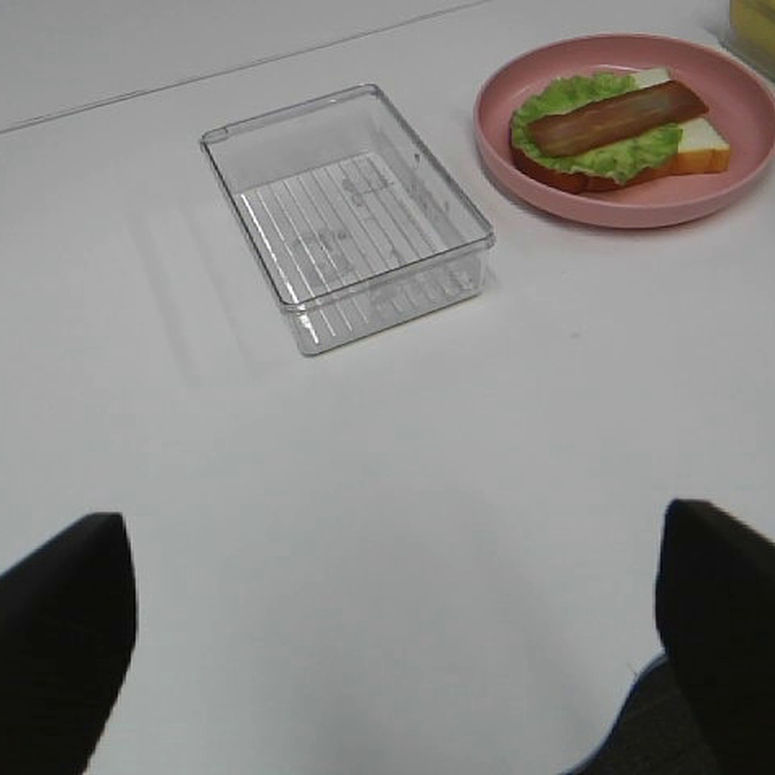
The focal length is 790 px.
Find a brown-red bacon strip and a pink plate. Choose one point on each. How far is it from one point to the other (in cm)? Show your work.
Brown-red bacon strip: at (622, 117), depth ≈ 55.8 cm
Pink plate: at (743, 108), depth ≈ 57.9 cm
Difference across the image ≈ 9.4 cm
Depth difference = 57.9 - 55.8 = 2.1 cm
Distance = sqrt(difference across the image^2 + depth difference^2) = sqrt(9.4^2 + 2.1^2) = 9.6 cm
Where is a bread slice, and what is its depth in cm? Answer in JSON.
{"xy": [704, 152], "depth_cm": 54.3}
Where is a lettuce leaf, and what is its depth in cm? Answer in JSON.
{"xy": [622, 160], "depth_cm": 53.6}
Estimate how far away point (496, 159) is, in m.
0.542
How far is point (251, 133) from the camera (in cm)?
55.8
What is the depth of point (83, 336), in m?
0.500
